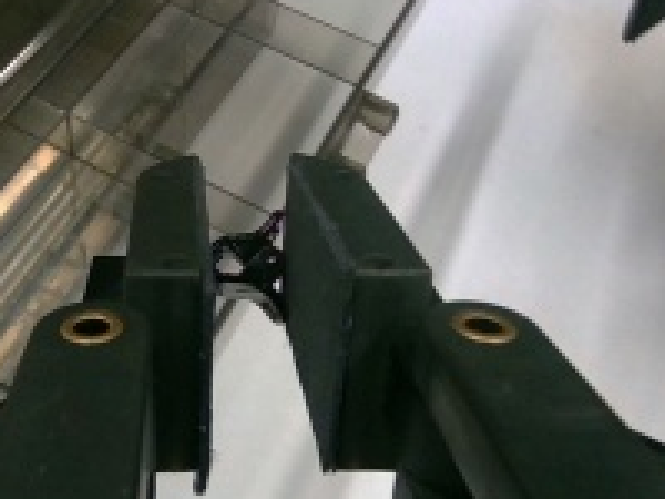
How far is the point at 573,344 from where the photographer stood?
0.918 feet

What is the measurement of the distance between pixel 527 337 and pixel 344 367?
0.066 feet

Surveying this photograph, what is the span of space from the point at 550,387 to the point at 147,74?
0.184 meters

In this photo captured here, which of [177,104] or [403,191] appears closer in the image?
[177,104]

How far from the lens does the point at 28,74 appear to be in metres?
0.170

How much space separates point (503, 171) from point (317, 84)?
88mm

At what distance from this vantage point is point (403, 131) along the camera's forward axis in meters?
0.324

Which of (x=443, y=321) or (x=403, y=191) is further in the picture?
(x=403, y=191)

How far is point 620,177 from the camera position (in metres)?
0.329

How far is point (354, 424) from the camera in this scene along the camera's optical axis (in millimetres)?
89

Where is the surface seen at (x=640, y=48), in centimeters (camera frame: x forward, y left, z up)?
(37.8, -14.4, 9.7)

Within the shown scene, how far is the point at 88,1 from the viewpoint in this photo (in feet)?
0.606

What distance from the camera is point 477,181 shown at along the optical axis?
0.315 metres

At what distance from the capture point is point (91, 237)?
242 mm

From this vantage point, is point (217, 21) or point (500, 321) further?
point (217, 21)

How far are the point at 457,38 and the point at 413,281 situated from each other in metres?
0.301

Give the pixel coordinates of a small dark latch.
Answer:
[251, 257]

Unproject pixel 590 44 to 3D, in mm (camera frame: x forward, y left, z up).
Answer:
(374, -120, 98)
